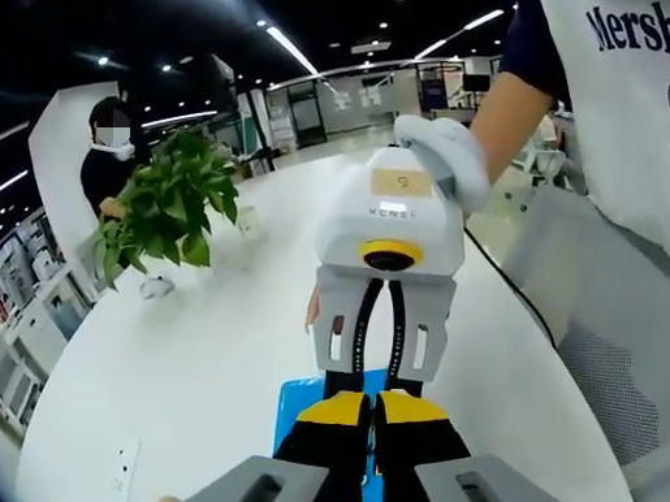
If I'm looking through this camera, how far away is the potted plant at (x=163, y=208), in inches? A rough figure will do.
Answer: 17 in
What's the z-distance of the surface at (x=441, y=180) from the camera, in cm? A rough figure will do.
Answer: 11 cm
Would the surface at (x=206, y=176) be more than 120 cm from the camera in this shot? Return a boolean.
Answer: False
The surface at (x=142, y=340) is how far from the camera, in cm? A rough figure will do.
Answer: 46 cm
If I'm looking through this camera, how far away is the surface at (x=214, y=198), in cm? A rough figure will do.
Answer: 51 cm
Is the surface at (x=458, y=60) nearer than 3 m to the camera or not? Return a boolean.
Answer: False
